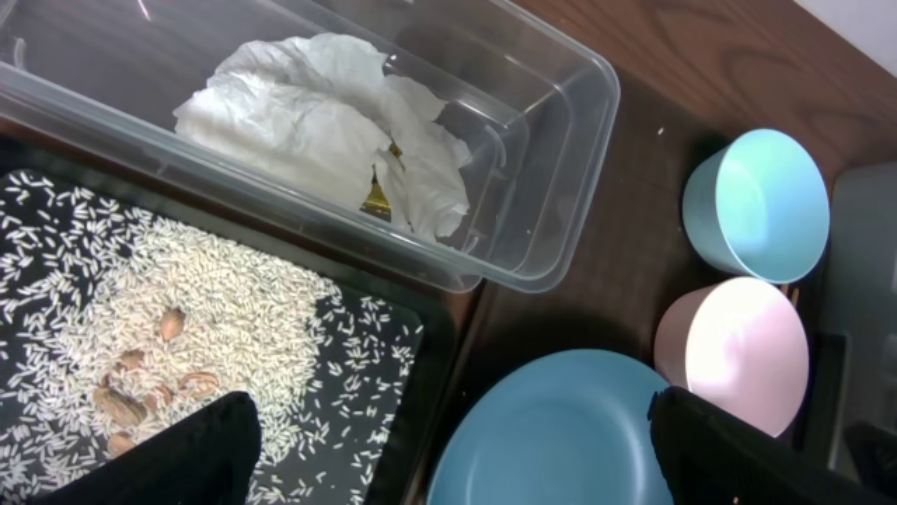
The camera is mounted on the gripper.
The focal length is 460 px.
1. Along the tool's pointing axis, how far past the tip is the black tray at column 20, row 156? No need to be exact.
168 mm
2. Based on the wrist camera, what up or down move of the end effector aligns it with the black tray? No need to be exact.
up by 13 mm
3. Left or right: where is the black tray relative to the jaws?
left
